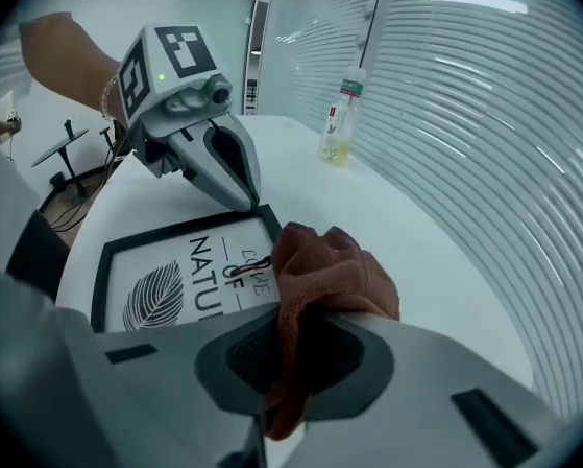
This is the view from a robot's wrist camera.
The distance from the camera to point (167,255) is 13.6 centimetres.
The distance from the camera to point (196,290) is 12.4 centimetres.
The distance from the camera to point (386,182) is 31.7 centimetres.
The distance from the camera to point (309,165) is 31.1 centimetres.
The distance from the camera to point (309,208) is 22.0 centimetres.
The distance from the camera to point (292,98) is 60.3 centimetres.
